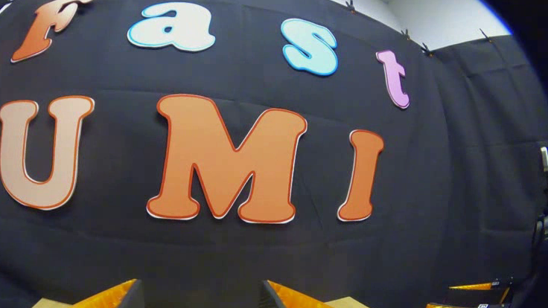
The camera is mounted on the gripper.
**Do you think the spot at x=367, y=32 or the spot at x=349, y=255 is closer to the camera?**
spot at x=367, y=32

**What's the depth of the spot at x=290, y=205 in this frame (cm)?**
54.9

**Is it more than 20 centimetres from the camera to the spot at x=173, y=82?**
yep

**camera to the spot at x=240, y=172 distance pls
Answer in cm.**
51.3

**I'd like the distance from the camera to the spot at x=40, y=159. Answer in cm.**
34.6

